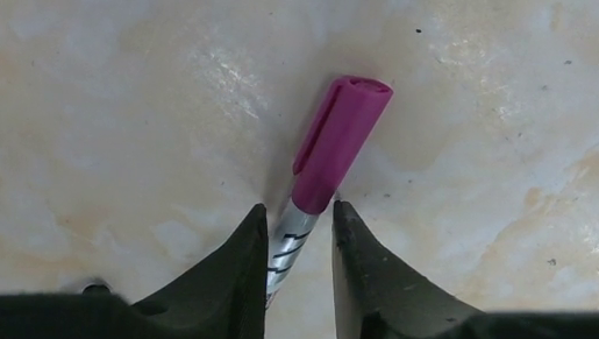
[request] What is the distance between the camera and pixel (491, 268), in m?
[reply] 0.160 m
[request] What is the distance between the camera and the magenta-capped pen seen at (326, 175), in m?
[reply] 0.137 m
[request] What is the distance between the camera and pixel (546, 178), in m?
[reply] 0.141 m
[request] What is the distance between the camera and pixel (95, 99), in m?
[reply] 0.143 m
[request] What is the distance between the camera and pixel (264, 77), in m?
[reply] 0.134 m
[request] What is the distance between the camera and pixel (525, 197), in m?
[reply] 0.145 m
